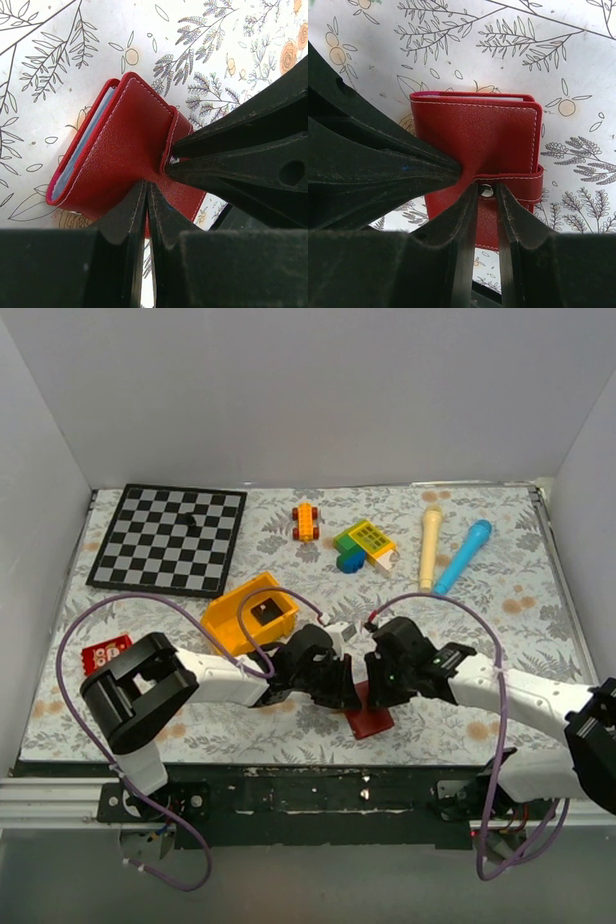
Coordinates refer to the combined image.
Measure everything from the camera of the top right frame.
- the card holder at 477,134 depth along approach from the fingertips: 2.1 cm
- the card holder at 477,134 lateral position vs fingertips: left 0.5 cm
